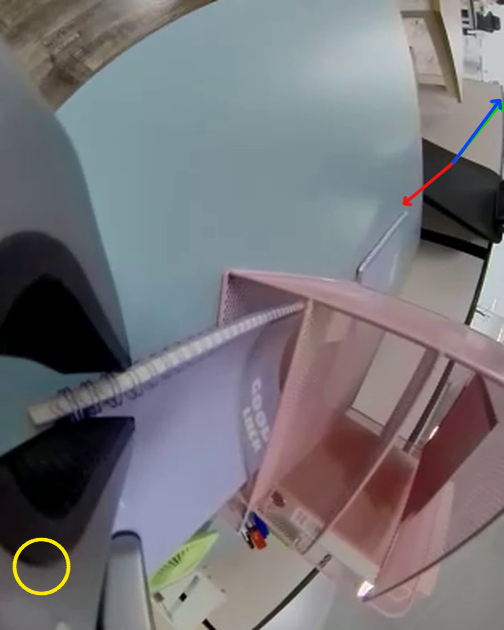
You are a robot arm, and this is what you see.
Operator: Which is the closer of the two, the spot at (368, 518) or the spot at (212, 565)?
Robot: the spot at (368, 518)
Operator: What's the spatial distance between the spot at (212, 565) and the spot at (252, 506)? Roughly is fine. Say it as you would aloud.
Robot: eighty-seven centimetres
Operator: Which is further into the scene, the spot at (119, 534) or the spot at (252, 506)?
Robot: the spot at (252, 506)
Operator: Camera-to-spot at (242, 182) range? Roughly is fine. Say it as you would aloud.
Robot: nineteen centimetres
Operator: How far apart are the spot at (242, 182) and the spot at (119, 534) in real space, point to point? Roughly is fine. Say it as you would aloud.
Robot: twenty-seven centimetres
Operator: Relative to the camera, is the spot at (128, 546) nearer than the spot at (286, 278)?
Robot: yes
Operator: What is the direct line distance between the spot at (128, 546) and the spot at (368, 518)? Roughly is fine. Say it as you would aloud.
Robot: twenty-nine centimetres
